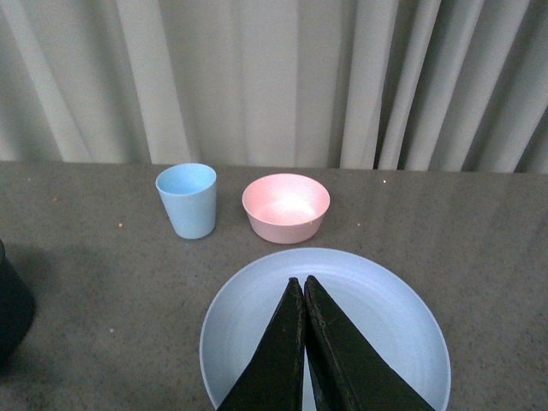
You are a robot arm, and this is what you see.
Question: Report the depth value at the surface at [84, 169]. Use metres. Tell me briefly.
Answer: The surface at [84, 169] has a depth from the camera of 0.625 m.

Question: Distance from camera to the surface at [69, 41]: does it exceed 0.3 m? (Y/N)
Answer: Y.

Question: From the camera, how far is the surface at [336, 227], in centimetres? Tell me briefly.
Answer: The surface at [336, 227] is at a depth of 48.9 cm.

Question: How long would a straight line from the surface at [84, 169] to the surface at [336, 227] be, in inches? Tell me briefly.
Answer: The surface at [84, 169] and the surface at [336, 227] sit about 18.5 in from each other.

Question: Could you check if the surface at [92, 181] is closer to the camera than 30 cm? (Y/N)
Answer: N.

